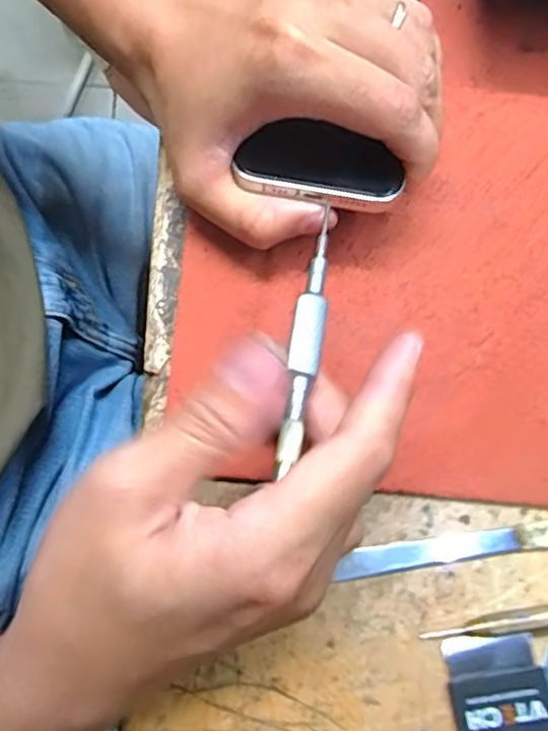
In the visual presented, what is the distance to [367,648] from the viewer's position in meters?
0.240

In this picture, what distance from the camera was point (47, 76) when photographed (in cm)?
116.0

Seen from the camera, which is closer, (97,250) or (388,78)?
(388,78)

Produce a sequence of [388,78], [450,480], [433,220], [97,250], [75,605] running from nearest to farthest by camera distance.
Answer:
[75,605] → [388,78] → [450,480] → [433,220] → [97,250]

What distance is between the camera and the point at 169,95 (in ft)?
0.836

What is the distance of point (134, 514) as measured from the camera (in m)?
0.172

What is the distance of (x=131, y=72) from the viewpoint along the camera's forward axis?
0.267 meters

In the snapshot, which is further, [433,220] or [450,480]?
[433,220]

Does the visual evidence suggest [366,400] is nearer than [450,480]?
Yes

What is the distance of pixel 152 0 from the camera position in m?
0.254

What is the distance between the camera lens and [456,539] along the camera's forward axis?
10.01 inches

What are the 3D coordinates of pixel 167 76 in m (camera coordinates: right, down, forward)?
(-0.043, -0.117, 0.255)

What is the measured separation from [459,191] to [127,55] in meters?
0.160

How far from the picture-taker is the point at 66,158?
46.2cm

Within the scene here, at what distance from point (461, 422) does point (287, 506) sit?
0.120m

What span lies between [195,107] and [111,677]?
0.665ft

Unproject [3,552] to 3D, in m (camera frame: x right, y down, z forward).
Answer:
(-0.168, 0.116, 0.373)

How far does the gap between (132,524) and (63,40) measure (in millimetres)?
1208

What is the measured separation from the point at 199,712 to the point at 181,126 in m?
0.228

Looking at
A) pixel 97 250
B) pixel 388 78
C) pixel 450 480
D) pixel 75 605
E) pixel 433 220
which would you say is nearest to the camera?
pixel 75 605

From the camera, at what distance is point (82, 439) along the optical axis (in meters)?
0.410

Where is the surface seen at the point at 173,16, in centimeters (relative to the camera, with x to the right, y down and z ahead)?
(-4.1, -14.0, 25.2)
